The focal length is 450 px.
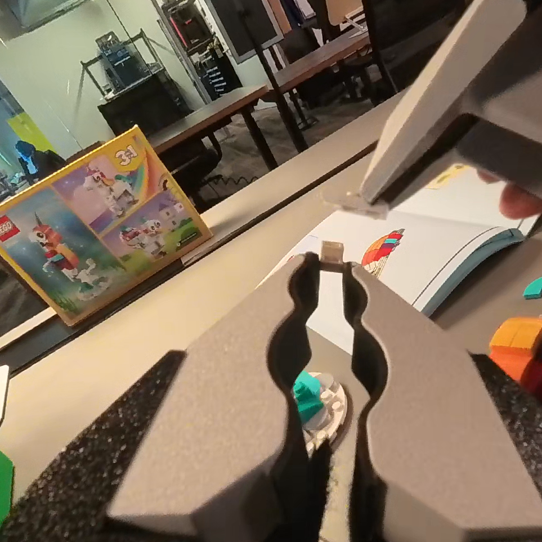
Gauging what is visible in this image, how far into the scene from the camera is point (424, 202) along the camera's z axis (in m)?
0.348

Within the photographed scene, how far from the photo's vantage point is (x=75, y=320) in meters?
0.541

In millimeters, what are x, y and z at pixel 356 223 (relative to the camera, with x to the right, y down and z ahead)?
(71, -36, 363)

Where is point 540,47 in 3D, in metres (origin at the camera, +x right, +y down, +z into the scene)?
(0.075, -0.061, 0.123)

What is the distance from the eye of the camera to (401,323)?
0.101m

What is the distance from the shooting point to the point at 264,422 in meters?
0.078

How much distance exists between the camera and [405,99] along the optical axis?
5.52 inches

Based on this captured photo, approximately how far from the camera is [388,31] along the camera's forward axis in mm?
2027

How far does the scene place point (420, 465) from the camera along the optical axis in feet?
0.220

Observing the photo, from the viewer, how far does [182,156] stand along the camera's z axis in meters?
3.068

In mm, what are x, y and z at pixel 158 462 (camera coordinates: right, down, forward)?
(-17, 31, 72)

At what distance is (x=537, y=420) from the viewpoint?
2.86 inches
